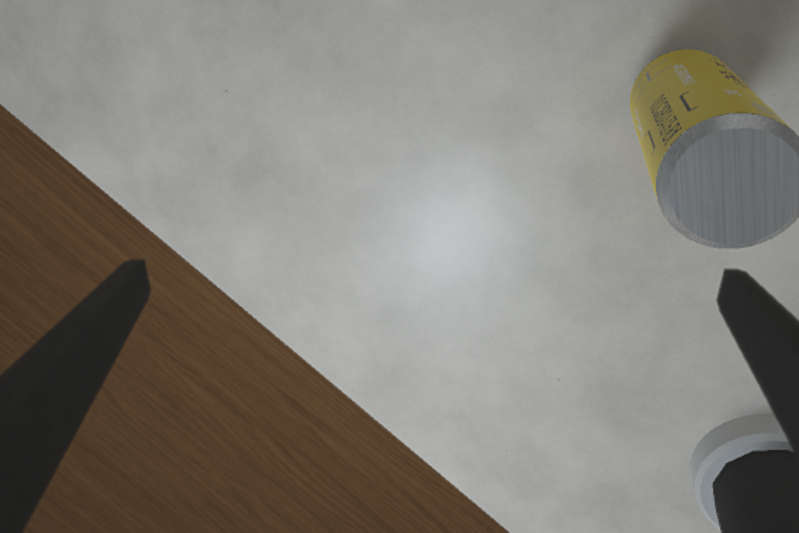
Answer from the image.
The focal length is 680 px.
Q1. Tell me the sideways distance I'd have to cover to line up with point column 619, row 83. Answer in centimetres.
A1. right 10.4 centimetres

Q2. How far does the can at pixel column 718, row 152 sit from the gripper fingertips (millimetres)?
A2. 182 millimetres

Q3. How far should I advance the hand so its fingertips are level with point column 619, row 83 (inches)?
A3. 11.0 inches

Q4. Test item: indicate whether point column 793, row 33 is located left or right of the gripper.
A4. right

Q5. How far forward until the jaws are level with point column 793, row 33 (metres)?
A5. 0.267 metres

